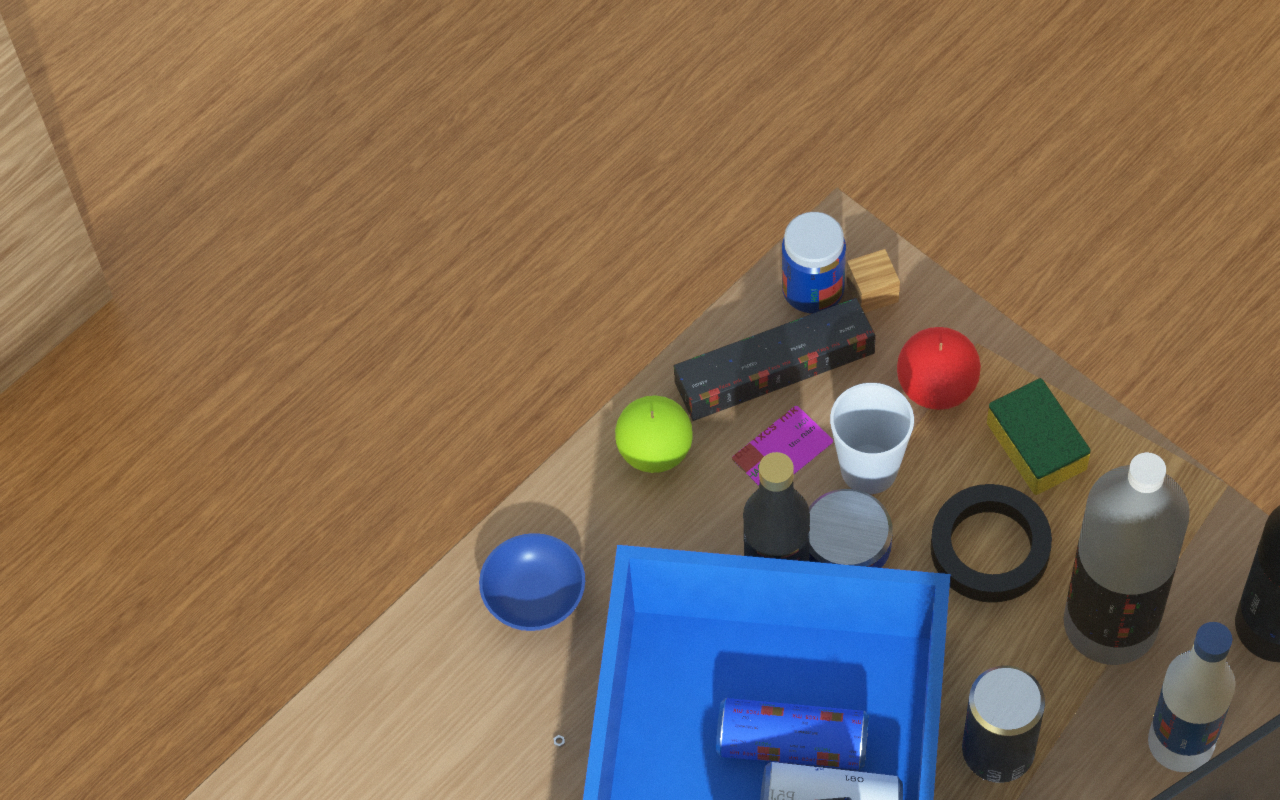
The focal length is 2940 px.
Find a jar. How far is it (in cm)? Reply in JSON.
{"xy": [813, 262], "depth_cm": 280.9}
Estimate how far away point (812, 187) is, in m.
3.870
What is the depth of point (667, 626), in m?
2.738
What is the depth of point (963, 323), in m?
2.883
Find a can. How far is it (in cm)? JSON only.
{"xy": [792, 733], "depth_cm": 262.7}
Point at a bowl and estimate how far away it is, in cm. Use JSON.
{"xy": [532, 582], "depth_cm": 276.5}
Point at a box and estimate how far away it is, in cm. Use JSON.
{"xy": [774, 359], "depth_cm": 283.0}
